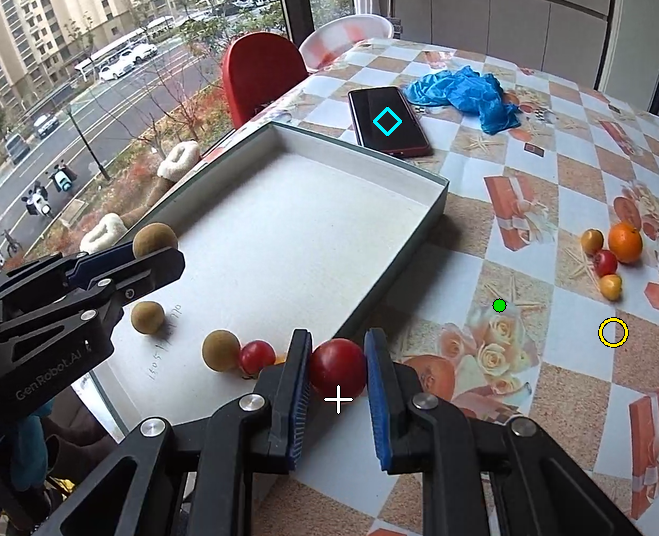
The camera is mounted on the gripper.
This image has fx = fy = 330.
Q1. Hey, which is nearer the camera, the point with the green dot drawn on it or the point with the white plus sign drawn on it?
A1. The point with the white plus sign drawn on it is in front.

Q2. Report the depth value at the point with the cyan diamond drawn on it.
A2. 13.9 inches.

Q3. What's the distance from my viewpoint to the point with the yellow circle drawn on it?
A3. 7.1 inches.

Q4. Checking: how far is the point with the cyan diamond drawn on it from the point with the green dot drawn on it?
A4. That's roughly 9.8 inches.

